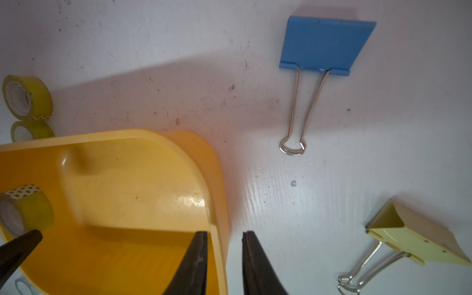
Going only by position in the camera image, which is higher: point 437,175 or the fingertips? Point 437,175 is higher in the camera image.
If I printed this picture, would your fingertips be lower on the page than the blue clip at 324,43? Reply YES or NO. YES.
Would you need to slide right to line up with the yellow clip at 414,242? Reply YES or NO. YES
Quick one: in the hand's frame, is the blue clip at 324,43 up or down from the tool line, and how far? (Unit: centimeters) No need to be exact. Move 10 cm up.
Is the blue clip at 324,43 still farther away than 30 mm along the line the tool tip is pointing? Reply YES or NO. YES
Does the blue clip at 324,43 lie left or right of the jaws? Right, no doubt.
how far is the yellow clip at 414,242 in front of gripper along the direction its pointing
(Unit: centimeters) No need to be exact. Roughly 2 cm.
